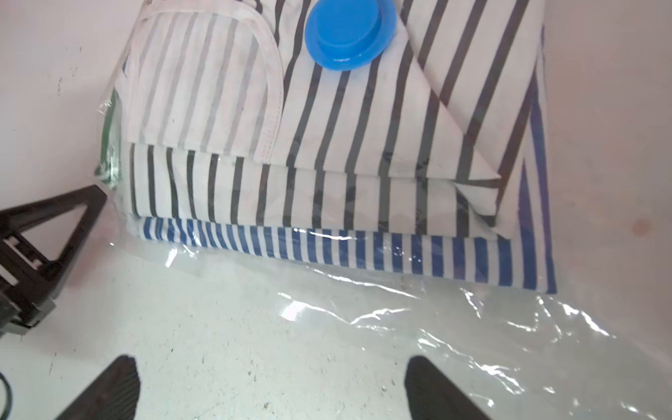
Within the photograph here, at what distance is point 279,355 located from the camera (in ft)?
0.73

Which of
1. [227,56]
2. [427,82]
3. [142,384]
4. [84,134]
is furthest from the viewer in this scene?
[84,134]

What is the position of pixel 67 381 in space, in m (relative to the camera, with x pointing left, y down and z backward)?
(0.232, 0.140, -0.261)

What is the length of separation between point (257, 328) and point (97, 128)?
267mm

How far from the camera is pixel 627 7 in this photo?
0.21 meters

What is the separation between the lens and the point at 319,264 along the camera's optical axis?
224 mm

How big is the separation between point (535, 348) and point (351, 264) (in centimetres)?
9.5

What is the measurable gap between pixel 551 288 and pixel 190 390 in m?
0.23

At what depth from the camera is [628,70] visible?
0.671 ft

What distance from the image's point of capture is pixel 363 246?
0.21 metres

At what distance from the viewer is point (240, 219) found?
21.7 cm

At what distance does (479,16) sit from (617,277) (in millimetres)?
141

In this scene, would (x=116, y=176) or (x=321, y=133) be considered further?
(x=116, y=176)

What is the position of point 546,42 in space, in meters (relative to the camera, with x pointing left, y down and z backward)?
(-0.116, -0.090, -0.210)

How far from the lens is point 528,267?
0.19 meters

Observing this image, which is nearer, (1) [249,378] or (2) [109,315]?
(1) [249,378]

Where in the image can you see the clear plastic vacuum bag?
(454, 315)

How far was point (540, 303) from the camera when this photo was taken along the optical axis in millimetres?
194
